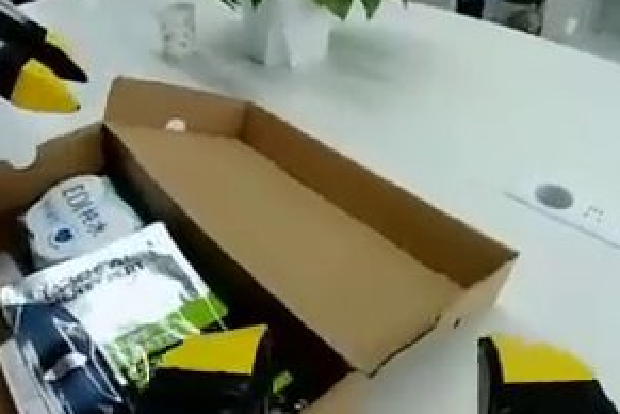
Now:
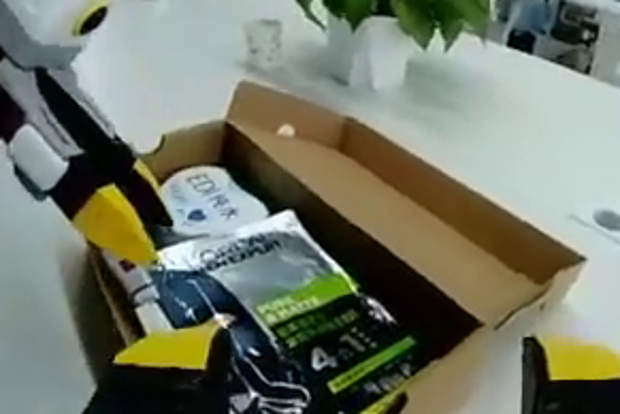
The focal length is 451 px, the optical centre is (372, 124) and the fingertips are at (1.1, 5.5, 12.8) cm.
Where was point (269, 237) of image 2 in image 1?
[132, 258]
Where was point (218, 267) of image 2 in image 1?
[75, 297]
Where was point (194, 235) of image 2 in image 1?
[58, 259]
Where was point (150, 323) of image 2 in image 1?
[7, 362]
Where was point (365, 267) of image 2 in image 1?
[237, 287]
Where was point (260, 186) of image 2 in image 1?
[136, 194]
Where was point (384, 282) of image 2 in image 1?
[258, 305]
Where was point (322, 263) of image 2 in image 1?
[189, 285]
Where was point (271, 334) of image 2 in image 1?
[122, 376]
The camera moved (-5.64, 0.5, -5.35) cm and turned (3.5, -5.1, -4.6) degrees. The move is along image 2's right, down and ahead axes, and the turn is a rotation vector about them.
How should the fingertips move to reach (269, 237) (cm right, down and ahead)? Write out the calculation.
In image 1: (132, 258)
Lens distortion: too large to triangulate
Depth by eye ≈ 28.9 cm
Right of the camera ≈ -6.9 cm
Down from the camera ≈ 7.6 cm
From the fingertips = (right, down, depth) - fingertips = (-6.9, 7.6, 28.9) - (1.1, 5.5, 12.8) = (-8.0, 2.1, 16.1) cm
Is that point where the fingertips would close? no
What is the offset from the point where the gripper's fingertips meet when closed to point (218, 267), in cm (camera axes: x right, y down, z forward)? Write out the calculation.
In image 1: (75, 297)
Lens distortion: too large to triangulate
Depth by eye ≈ 25.1 cm
Right of the camera ≈ -9.3 cm
Down from the camera ≈ 8.6 cm
From the fingertips = (right, down, depth) - fingertips = (-9.3, 8.6, 25.1) - (1.1, 5.5, 12.8) = (-10.4, 3.1, 12.3) cm
Is that point where the fingertips would close? no
